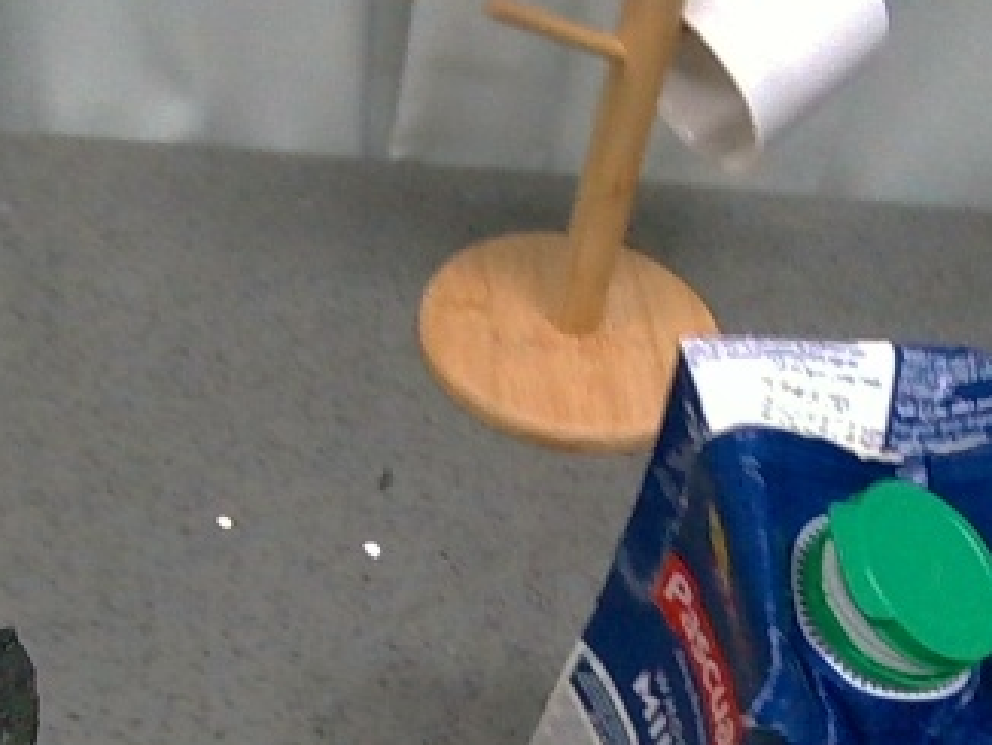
Is the cup located at (789, 10) still farther away than 50 cm along the line the tool tip is pointing?
(1) Yes (2) No
(2)

what sideways move puts the gripper in line with the cup located at (789, 10)?
(1) left: 11.8 cm (2) right: 11.8 cm
(2)

